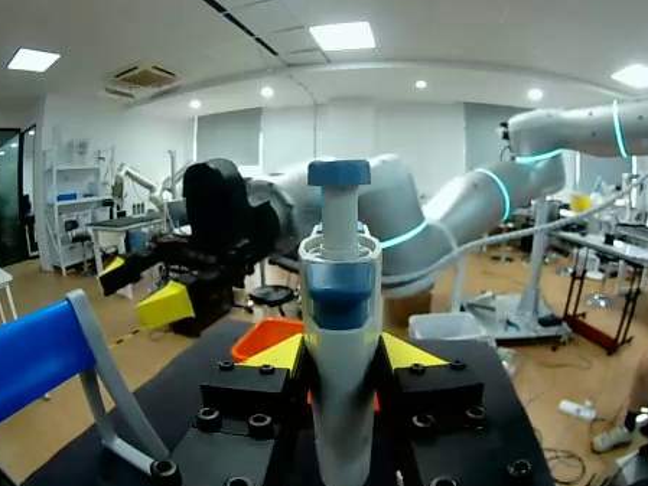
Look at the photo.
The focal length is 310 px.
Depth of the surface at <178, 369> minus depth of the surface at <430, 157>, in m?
-4.35
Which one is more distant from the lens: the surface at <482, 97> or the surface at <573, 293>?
surface at <482, 97>
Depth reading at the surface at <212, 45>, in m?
2.65
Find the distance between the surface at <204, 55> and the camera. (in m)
2.88
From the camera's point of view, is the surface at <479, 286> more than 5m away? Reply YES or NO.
NO
